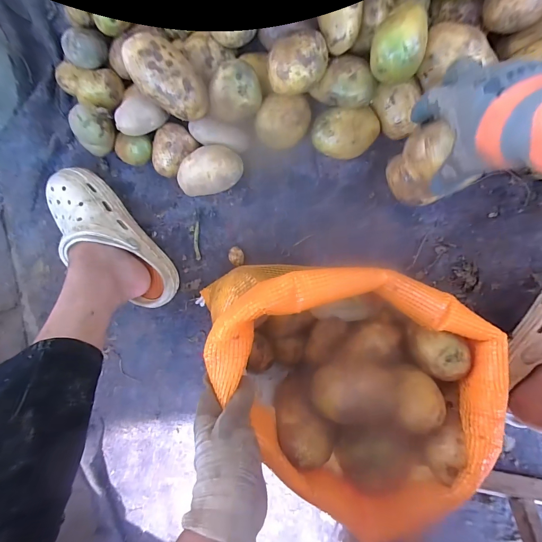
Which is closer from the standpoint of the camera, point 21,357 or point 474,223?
point 21,357

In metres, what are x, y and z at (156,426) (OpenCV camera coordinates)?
(-0.197, 0.267, 0.529)

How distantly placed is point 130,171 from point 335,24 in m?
0.369

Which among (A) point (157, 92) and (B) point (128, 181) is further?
(B) point (128, 181)

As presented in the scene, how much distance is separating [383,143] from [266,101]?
0.587 ft

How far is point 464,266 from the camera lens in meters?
0.434

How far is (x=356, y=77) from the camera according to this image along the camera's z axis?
37.5 cm

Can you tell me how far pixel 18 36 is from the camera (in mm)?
512

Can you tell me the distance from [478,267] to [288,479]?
369mm

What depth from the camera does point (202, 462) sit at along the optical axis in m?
0.238

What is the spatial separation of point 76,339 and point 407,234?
18.10 inches

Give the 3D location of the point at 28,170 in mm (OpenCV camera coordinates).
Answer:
(-408, -169, 517)

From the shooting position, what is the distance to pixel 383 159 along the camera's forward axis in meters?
0.452

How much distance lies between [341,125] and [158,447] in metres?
0.588

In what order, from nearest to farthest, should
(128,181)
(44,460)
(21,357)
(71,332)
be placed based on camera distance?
1. (44,460)
2. (21,357)
3. (71,332)
4. (128,181)

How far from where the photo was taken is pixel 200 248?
0.502 m

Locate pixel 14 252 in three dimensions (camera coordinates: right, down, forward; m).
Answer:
(-0.473, -0.034, 0.566)

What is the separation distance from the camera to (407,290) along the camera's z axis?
1.043 ft

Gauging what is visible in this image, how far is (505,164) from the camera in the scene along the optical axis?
0.243 m

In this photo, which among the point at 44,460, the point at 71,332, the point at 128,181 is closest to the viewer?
the point at 44,460

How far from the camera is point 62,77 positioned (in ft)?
1.545

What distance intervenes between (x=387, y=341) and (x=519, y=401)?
186 millimetres

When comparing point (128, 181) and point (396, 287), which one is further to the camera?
point (128, 181)
